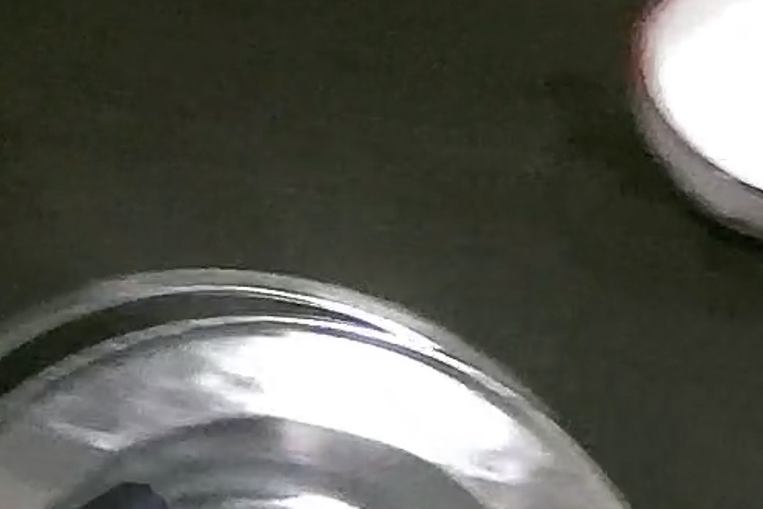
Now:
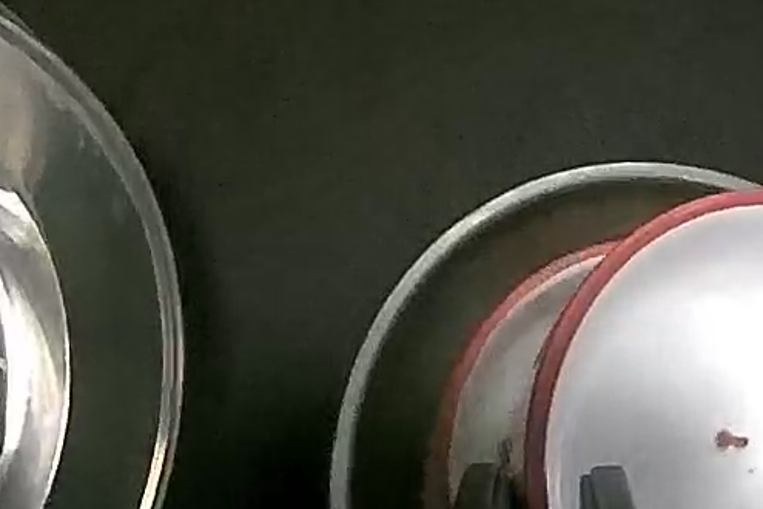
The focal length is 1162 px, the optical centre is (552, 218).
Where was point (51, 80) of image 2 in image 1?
[579, 484]
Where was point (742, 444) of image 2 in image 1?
out of view
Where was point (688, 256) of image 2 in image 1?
out of view
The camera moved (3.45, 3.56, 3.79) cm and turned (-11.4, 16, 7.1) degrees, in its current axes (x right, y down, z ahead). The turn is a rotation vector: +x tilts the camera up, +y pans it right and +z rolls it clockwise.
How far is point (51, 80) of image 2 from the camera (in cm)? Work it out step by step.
In image 1: (579, 484)
Lens distortion: too large to triangulate
Depth ≈ 19.6 cm
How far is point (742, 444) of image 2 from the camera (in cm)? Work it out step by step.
In image 1: out of view, so can't triangulate
Depth ≈ 19.6 cm
